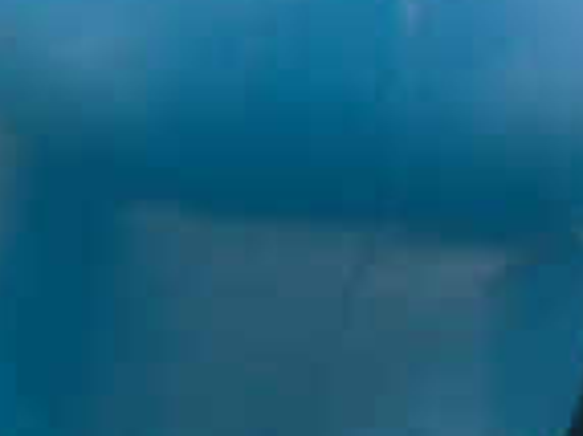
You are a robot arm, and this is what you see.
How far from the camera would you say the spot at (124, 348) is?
53 mm
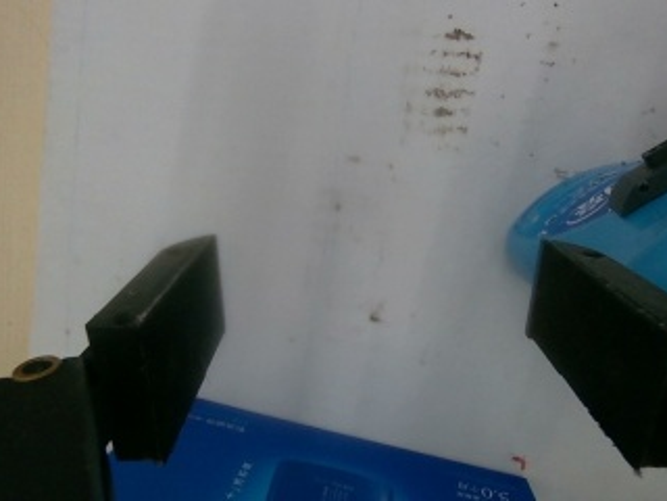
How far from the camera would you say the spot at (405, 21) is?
270 mm
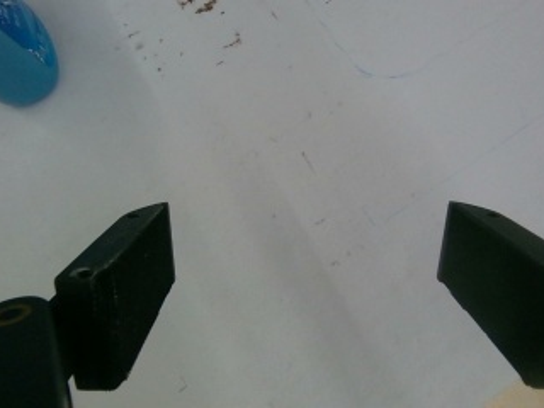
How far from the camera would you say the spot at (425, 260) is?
228 mm
